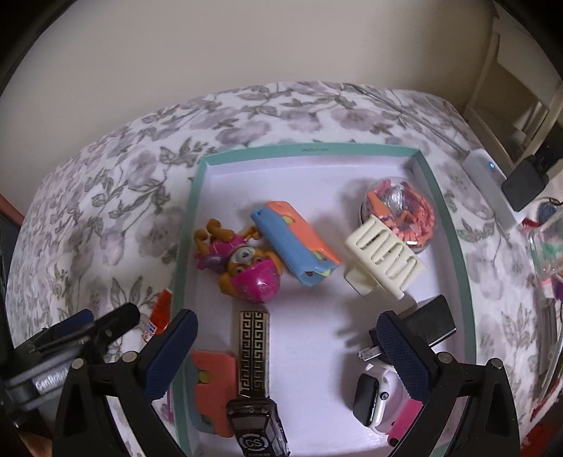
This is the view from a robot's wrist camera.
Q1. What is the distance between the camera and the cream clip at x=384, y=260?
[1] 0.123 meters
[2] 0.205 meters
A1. [1]

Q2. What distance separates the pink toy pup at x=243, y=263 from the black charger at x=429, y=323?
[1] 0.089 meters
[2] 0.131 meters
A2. [2]

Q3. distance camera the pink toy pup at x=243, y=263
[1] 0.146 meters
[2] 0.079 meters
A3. [1]

